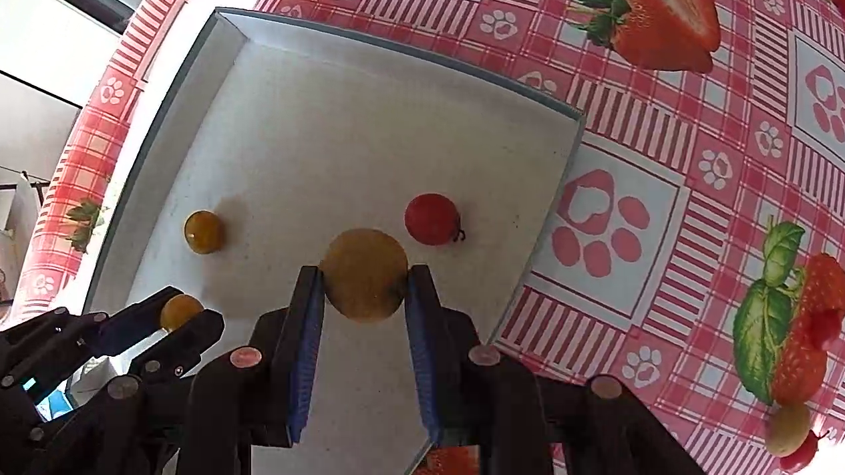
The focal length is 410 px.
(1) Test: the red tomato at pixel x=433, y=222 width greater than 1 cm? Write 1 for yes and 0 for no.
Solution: 1
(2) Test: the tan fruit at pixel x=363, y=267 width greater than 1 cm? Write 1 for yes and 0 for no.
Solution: 1
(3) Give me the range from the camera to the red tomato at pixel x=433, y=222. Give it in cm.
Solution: 16.3 cm
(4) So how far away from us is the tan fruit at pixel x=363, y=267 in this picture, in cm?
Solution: 10.9 cm
